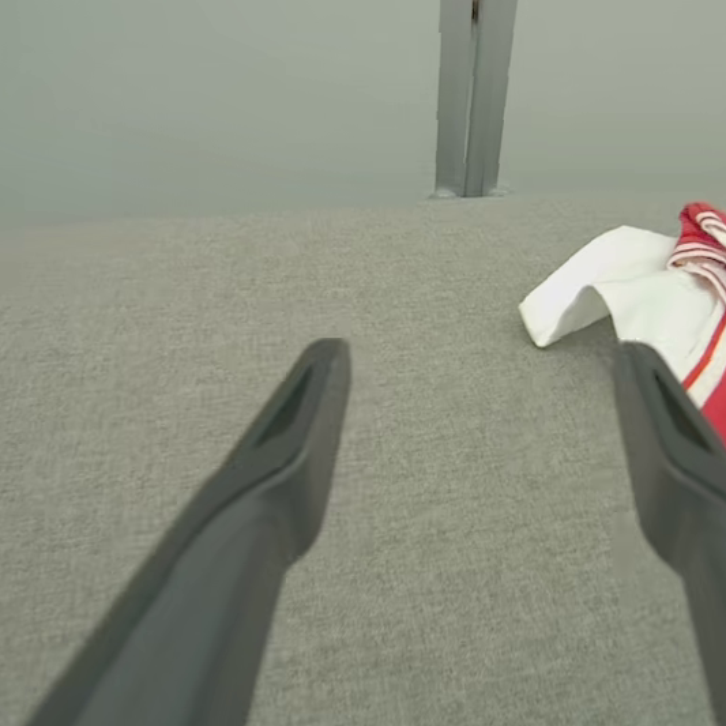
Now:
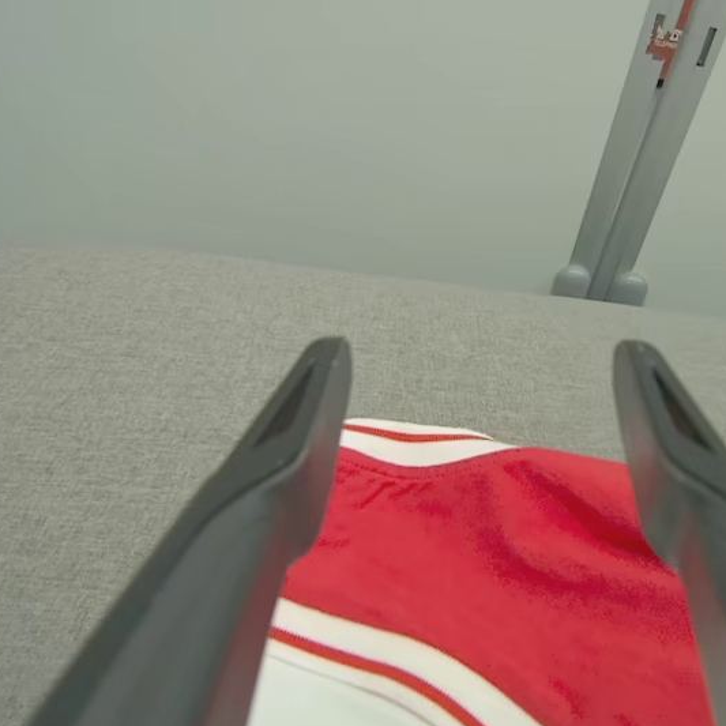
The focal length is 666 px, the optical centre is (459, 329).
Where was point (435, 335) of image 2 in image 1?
[270, 241]
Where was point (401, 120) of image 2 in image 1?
[237, 77]
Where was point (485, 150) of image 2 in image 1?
[327, 91]
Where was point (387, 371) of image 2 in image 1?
[223, 275]
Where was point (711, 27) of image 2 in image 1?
out of view
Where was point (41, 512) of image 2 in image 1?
out of view
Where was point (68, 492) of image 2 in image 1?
out of view
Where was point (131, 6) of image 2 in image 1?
out of view
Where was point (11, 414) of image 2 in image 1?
out of view
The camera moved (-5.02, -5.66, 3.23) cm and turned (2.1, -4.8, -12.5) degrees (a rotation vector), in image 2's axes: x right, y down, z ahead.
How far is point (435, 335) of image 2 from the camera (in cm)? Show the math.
Match in image 1: (270, 241)
Lens distortion: small
Corrected for the turn = (270, 241) rotated by (-2.1, 4.8, 12.5) degrees = (350, 235)
Shift in y = 235 - 335 = -100 px
Pixels from centre = 235 - 329 = -94 px
Depth = (focal length × move down - pixels from centre × move ahead) / shift = (666 × (-5.66) - (-94) × 3.23) / (-100) = (-3769.56 - (-303.62)) / (-100) = -3465.94 / (-100) = 34.7 cm
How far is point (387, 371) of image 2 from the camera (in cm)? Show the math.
Match in image 1: (223, 275)
Lens distortion: small
Corrected for the turn = (223, 275) rotated by (-2.1, 4.8, 12.5) degrees = (298, 258)
Shift in y = 258 - 371 = -113 px
Pixels from centre = 258 - 329 = -71 px
Depth = (focal length × move down - pixels from centre × move ahead) / shift = (666 × (-5.66) - (-71) × 3.23) / (-113) = (-3769.56 - (-229.33)) / (-113) = -3540.23 / (-113) = 31.3 cm
